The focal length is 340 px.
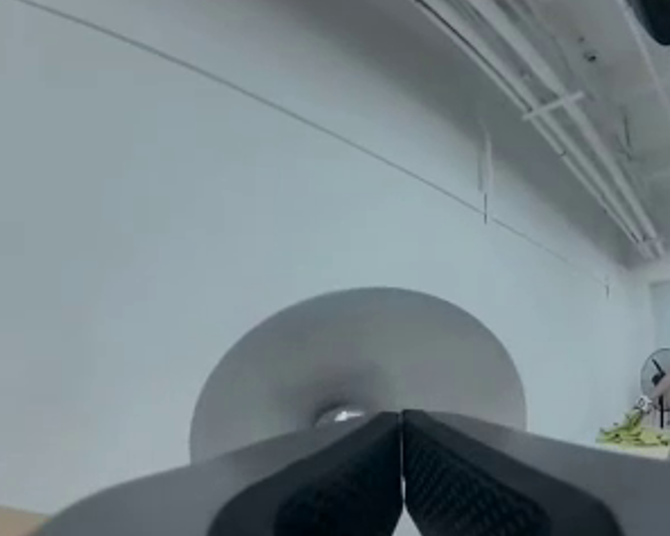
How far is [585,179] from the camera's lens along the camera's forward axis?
216.9 cm

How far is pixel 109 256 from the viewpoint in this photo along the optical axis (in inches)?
33.96

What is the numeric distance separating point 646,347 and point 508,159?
3533mm

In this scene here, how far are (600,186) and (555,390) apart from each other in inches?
65.18

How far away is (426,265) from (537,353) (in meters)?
1.135

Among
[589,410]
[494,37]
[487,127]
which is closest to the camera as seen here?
[494,37]

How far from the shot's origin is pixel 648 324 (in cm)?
335.8

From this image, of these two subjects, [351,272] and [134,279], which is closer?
[134,279]

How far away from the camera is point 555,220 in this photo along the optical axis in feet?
7.980

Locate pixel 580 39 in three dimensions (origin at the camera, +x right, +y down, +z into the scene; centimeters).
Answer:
(195.2, -185.7, 196.8)

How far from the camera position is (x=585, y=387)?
7.591 ft

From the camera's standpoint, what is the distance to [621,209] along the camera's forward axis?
2466 mm

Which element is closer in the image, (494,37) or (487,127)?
(494,37)

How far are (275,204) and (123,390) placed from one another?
2.340 feet

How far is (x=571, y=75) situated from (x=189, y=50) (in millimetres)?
2107

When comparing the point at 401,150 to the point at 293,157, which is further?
the point at 401,150

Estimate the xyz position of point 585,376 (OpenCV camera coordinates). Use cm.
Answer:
(202.1, 95.4, 232.7)

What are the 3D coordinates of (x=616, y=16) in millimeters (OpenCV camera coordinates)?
(2088, -1903, 1642)

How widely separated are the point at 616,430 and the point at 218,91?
2814mm

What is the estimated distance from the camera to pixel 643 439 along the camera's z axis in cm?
142.6

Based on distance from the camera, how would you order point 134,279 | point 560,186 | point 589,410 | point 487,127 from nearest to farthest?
point 134,279 → point 487,127 → point 589,410 → point 560,186

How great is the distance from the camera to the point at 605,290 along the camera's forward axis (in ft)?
9.639

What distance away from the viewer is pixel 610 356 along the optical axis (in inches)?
109.07
